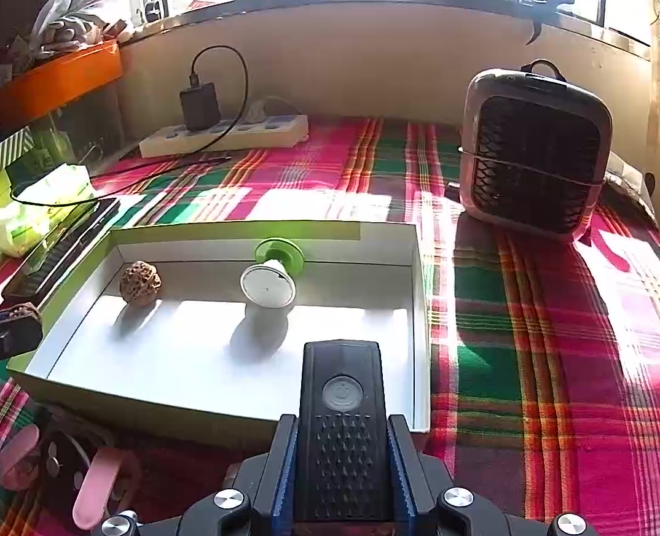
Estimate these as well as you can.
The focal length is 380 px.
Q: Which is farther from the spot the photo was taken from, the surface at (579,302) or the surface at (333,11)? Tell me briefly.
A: the surface at (333,11)
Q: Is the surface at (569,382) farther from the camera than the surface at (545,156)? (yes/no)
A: no
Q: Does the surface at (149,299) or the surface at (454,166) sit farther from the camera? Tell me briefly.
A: The surface at (454,166), by depth.
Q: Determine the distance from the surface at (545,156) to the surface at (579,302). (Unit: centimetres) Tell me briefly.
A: That's roughly 11.0 cm.
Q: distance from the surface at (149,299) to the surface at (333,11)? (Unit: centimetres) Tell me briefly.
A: Just about 48.6 cm.
